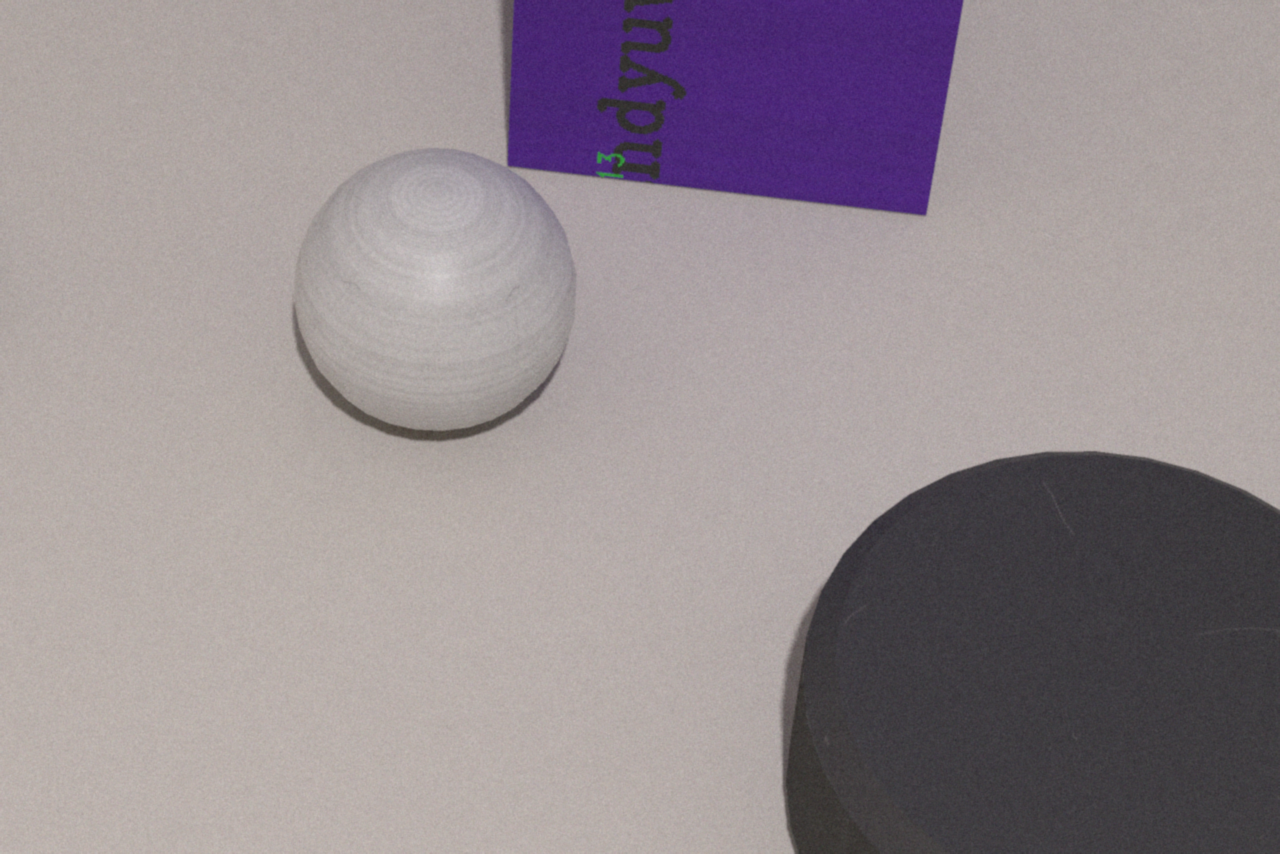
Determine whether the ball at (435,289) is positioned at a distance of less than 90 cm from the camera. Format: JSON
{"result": true}
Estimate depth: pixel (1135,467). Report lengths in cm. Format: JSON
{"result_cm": 50.2}
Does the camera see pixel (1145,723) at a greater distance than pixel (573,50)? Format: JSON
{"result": false}
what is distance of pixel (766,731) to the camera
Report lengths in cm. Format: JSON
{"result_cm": 51.2}
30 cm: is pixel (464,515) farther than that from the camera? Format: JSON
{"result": true}
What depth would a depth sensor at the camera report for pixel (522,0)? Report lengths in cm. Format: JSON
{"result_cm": 55.2}
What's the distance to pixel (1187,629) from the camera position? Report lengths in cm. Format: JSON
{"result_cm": 48.4}
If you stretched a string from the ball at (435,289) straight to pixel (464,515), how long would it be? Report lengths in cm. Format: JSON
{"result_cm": 4.0}
